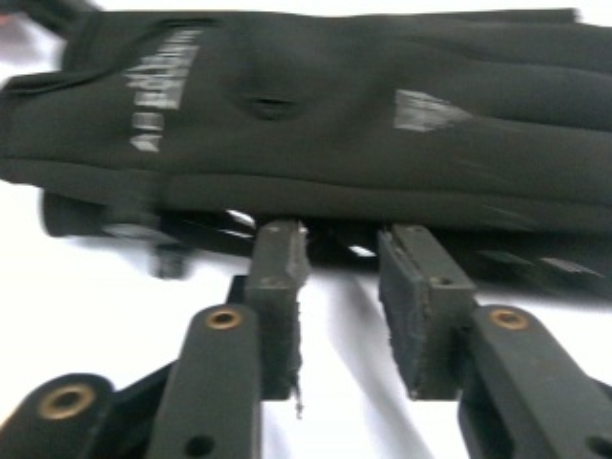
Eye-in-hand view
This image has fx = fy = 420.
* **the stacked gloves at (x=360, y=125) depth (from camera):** 110 mm
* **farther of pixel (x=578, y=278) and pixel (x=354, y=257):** Pixel (x=354, y=257)
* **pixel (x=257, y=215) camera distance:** 116 mm
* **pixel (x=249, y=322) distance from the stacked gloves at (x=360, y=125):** 63 mm
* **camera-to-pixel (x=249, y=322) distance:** 70 mm
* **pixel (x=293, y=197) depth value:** 110 mm
